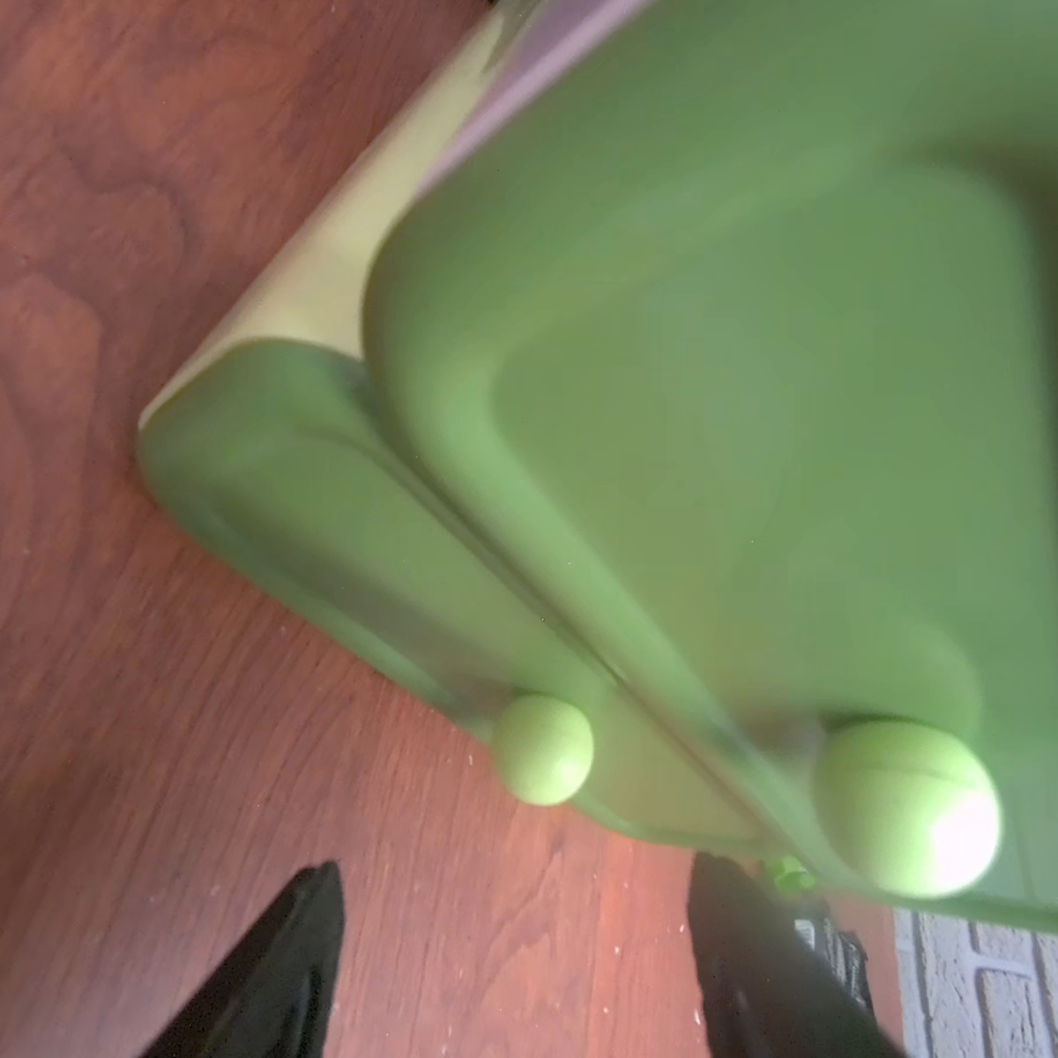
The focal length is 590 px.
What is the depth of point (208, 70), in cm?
14.3
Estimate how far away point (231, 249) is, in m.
0.140
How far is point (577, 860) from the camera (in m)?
0.204
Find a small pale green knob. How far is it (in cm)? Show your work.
Location: (907, 799)
Edges: (907, 722), (907, 897)
Size in the image = 897 - 722 = 175 px
Physical size ~ 2.3 cm
Depth = focal length * physical size / size in the image = 590 * 2.3 / 175 = 7.8 cm
